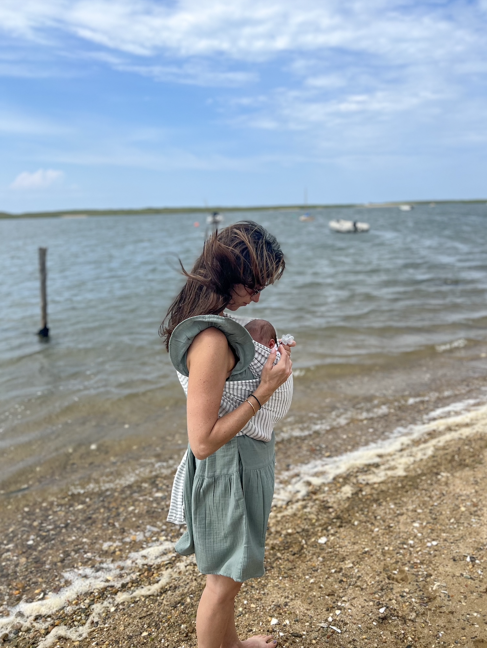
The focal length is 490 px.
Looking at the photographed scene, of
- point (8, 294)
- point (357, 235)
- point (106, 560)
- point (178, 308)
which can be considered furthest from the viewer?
point (357, 235)

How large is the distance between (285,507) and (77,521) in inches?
78.5

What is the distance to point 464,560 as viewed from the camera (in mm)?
3422

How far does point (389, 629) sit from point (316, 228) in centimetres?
7615

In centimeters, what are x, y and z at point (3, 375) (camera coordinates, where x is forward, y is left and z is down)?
(991, 484, 104)

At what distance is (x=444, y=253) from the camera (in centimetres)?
3186

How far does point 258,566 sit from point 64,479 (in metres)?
4.19

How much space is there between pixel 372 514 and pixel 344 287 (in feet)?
52.7

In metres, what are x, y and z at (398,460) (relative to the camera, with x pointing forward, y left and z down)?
(5.30, -1.68, 1.48)

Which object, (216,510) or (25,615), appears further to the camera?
(25,615)

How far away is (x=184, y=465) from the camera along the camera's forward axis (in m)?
2.30

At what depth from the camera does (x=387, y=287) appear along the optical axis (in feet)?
63.7

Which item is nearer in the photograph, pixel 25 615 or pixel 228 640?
pixel 228 640

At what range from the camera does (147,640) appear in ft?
9.86

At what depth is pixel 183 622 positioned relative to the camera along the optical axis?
10.2 feet

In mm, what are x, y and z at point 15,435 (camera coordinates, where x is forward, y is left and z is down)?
(6984, 3244, 1581)

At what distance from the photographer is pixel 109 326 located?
46.0 ft

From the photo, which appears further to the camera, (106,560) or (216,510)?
(106,560)

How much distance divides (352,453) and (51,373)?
264 inches

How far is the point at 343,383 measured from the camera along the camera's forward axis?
8477mm

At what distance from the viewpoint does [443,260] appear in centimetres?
2788

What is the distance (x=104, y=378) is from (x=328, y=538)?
6401 mm

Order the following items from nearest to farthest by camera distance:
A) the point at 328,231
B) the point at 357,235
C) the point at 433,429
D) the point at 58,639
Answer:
the point at 58,639 < the point at 433,429 < the point at 357,235 < the point at 328,231
